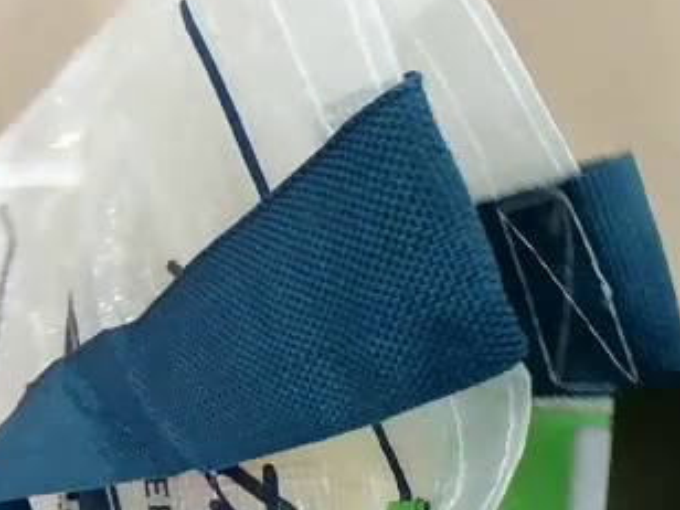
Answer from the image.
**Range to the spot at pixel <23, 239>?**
32.0 centimetres

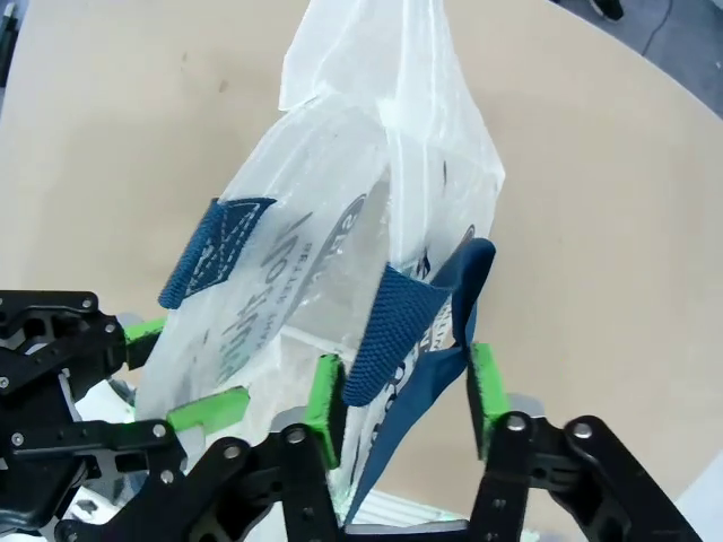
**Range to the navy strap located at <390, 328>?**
13.0 centimetres

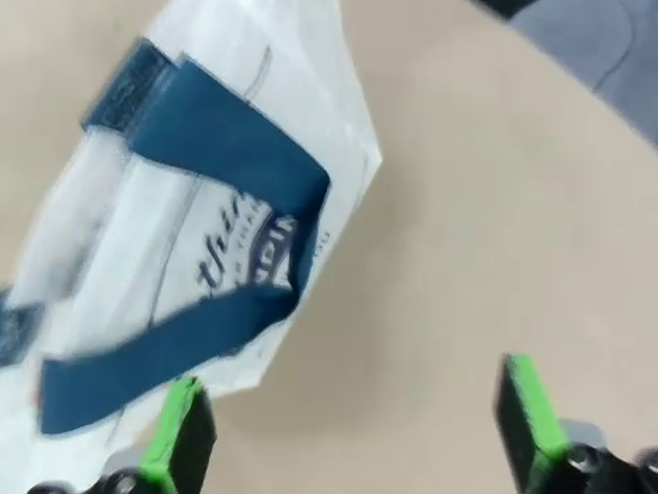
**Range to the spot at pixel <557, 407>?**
47.9 centimetres

